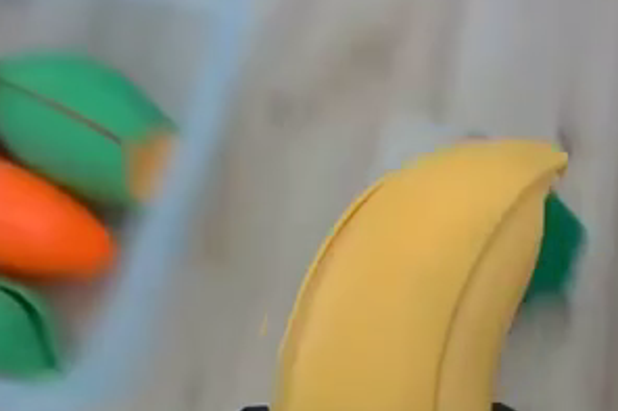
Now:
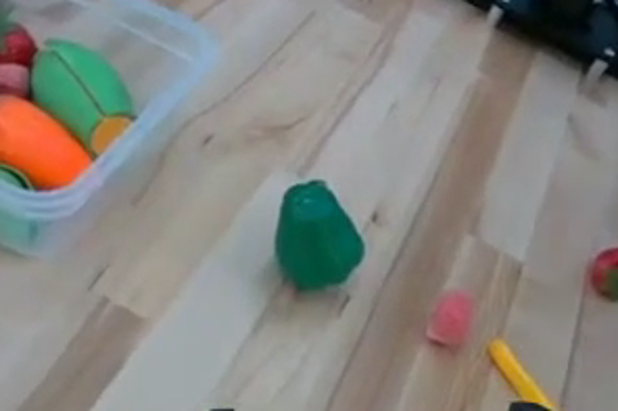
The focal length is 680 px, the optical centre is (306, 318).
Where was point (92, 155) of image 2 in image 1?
[125, 213]
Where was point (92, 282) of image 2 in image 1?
[188, 409]
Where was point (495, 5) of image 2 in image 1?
out of view
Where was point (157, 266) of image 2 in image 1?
[270, 347]
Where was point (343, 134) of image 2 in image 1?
[474, 17]
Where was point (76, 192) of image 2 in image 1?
[103, 347]
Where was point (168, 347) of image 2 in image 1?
out of view
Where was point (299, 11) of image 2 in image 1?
out of view
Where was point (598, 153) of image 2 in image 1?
out of view
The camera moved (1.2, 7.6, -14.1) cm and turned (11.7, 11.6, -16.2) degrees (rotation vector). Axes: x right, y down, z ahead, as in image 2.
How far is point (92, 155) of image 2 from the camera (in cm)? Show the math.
Match in image 1: (125, 213)
Lens distortion: small
Without the rotation = (125, 213) rotated by (-11.7, -11.6, 16.2) degrees = (-7, 280)
Shift in y = 280 - 155 = 125 px
Pixels from centre = 280 - 318 = -38 px
Depth = (focal length * move down - pixels from centre * move ahead) / shift = (680 * 7.6 - (-38) * (-14.1)) / 125 = (5168 - 535.8) / 125 = 4632.2 / 125 = 37.1 cm
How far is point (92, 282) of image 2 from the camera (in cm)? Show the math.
Match in image 1: (188, 409)
Lens distortion: small
Without the rotation = (188, 409) rotated by (-11.7, -11.6, 16.2) degrees = (-14, 503)
Shift in y = 503 - 282 = 221 px
Pixels from centre = 503 - 318 = 185 px
Depth = (focal length * move down - pixels from centre * move ahead) / shift = (680 * 7.6 - 185 * (-14.1)) / 221 = (5168 - (-2608.5)) / 221 = 7776.5 / 221 = 35.2 cm
